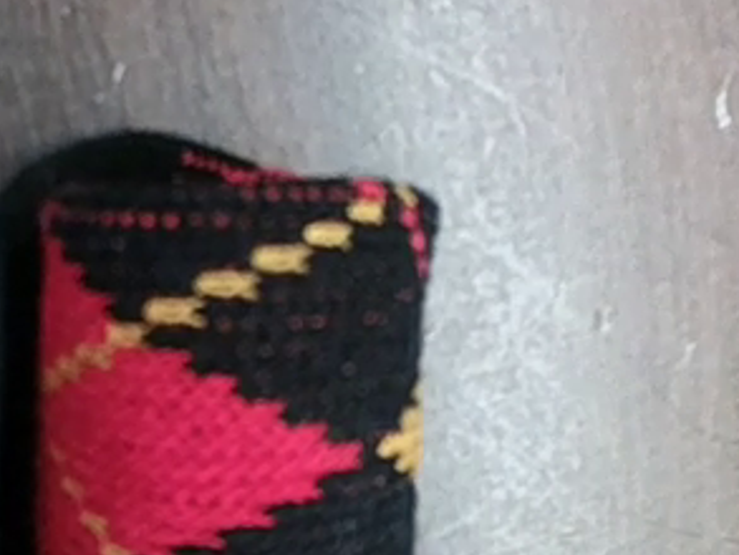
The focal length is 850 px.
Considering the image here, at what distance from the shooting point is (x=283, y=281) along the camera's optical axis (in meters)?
0.06

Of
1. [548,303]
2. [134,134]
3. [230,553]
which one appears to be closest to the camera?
[230,553]

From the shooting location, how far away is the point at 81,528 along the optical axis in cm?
6.3

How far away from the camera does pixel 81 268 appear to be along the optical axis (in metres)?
0.06

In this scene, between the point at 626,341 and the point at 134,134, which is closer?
the point at 134,134

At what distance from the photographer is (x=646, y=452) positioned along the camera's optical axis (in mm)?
119

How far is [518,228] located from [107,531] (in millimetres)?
66

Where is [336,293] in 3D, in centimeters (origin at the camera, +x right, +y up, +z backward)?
(-0.2, -0.1, -6.3)

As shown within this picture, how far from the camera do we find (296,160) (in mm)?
97

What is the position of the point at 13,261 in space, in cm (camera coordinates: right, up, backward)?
(-3.6, 0.2, -8.1)

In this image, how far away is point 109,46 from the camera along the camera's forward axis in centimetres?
8.9

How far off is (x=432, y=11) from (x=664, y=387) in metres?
0.06

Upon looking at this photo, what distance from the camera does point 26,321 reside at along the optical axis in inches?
3.19

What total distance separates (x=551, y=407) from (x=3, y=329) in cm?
7.1

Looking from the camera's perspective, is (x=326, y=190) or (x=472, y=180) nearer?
(x=326, y=190)

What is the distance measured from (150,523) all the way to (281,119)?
0.05 meters

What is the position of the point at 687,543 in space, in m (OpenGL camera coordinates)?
(0.051, -0.041, -0.125)

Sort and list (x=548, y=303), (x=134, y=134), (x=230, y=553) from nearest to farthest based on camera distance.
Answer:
(x=230, y=553) < (x=134, y=134) < (x=548, y=303)

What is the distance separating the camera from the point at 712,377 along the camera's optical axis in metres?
0.12

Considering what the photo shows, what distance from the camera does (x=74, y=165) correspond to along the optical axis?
87 millimetres

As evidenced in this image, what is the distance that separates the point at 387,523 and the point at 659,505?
71mm

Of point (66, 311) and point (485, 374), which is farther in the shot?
point (485, 374)

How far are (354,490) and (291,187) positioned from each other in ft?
0.08
